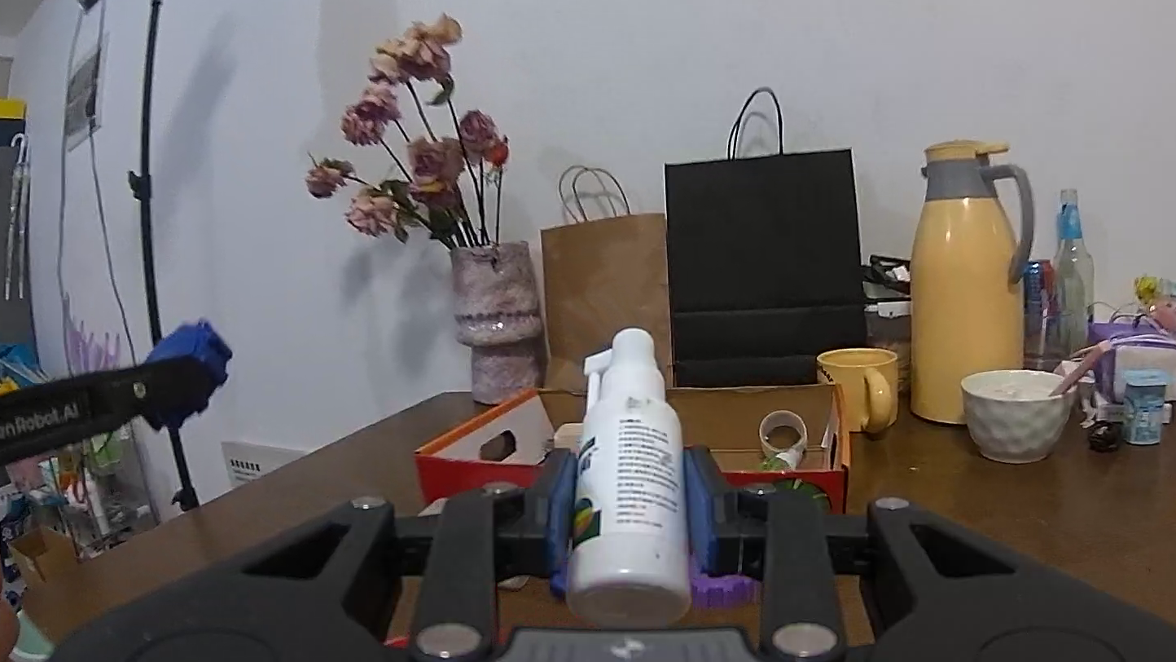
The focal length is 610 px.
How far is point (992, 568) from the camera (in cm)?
6.9
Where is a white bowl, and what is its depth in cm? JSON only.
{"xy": [1015, 421], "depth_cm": 44.9}
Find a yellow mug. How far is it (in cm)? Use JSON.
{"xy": [865, 377], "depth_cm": 60.3}
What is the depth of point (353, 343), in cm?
110.0
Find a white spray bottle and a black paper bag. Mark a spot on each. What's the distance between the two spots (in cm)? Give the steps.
White spray bottle: at (629, 579), depth ≈ 10.5 cm
Black paper bag: at (765, 277), depth ≈ 76.2 cm
Gap across the image ≈ 20.0 cm
Depth gap = 76.2 - 10.5 = 65.7 cm
Total distance = √(gap across the image² + depth gap²) = √(20.0² + 65.7²) = 68.7 cm
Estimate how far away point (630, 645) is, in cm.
5.6
